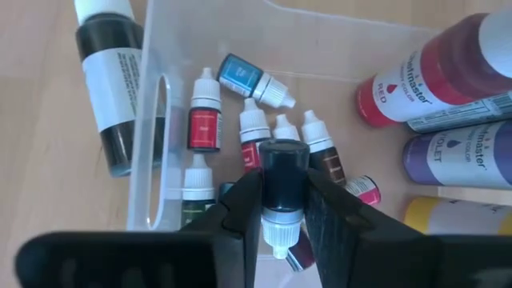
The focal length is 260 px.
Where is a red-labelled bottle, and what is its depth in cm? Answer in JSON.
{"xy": [454, 73], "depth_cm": 10.8}
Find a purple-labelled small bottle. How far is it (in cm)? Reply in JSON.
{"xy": [459, 157], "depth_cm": 14.1}
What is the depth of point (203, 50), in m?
0.162
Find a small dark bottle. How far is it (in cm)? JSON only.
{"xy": [109, 34], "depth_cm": 12.5}
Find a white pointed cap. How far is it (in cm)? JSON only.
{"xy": [285, 131], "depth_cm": 15.1}
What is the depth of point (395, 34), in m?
0.147
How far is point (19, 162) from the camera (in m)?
0.140
